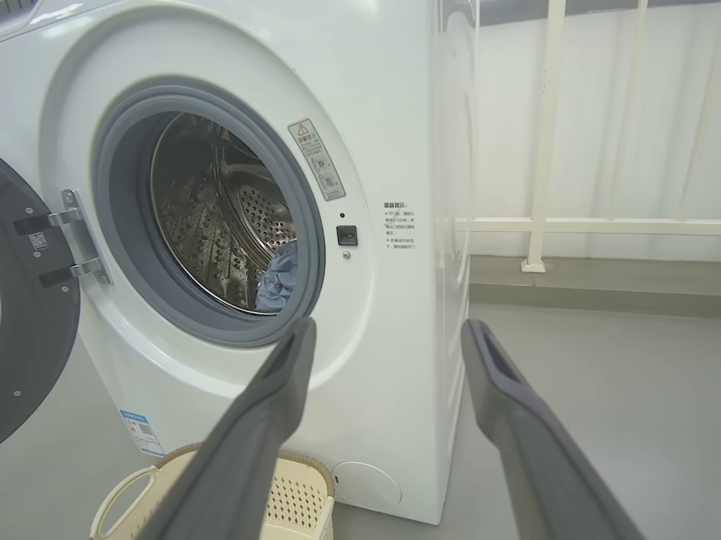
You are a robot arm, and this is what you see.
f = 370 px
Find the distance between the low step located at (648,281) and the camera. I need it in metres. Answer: It's 1.063 m away.
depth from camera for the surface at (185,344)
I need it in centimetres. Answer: It's roughly 56.4 cm from the lens.
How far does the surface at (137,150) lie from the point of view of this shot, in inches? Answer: Around 20.0 in.
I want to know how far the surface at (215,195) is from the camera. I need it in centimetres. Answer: I'd estimate 84.4 cm.
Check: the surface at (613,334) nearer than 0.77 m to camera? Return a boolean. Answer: false
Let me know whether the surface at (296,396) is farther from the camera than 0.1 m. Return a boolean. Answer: false
